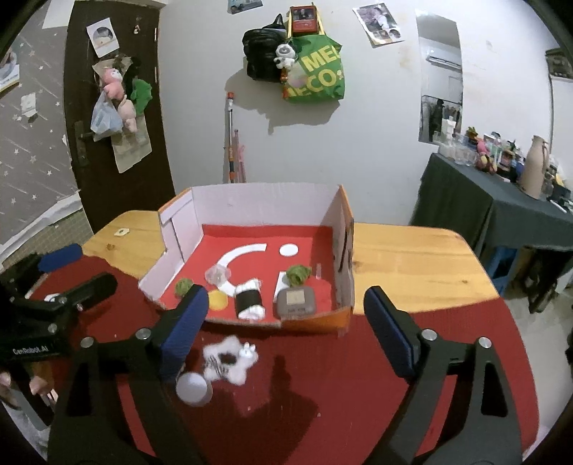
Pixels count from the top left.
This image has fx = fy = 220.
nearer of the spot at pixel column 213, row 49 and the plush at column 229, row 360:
the plush at column 229, row 360
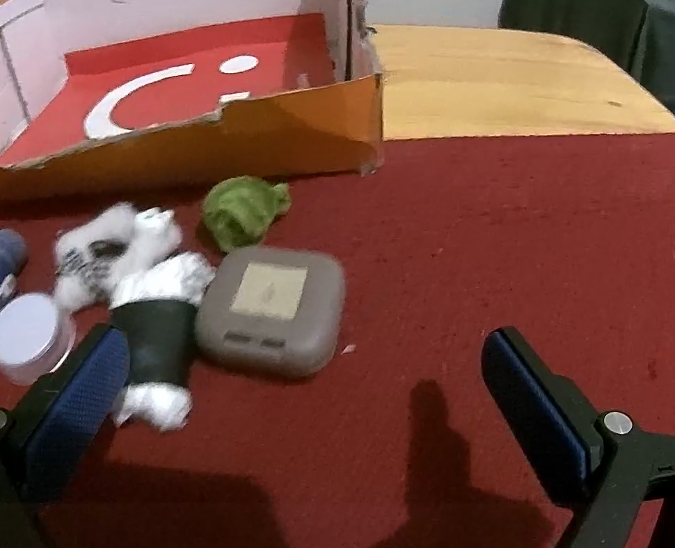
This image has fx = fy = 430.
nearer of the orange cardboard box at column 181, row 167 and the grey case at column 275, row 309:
the grey case
